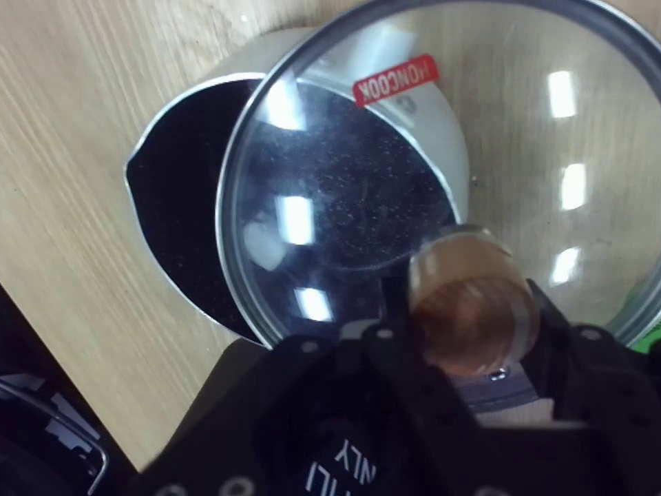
how much deeper in the frame is the point at <8, 394> than the point at <317, 93> -> 144.4 centimetres
Please tell me the depth of the point at <405, 463> as seen from the camera. -> 8.6 centimetres
I'm trying to figure out if the point at <49, 421> or the point at <479, 453> is closer to the camera. Which? -> The point at <479, 453>
From this vantage point, how far off is the point at <275, 28>? -> 27.3 centimetres
Distance of the point at <354, 120> from the lens? -> 17.7 centimetres
